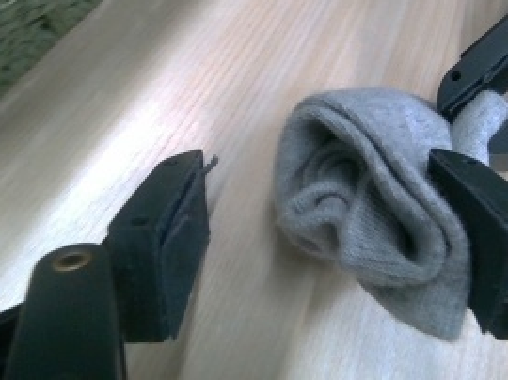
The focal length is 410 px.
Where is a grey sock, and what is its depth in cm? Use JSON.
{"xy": [365, 215], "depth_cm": 7.9}
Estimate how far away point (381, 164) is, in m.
0.08
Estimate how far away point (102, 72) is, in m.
0.12
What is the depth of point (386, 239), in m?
0.08
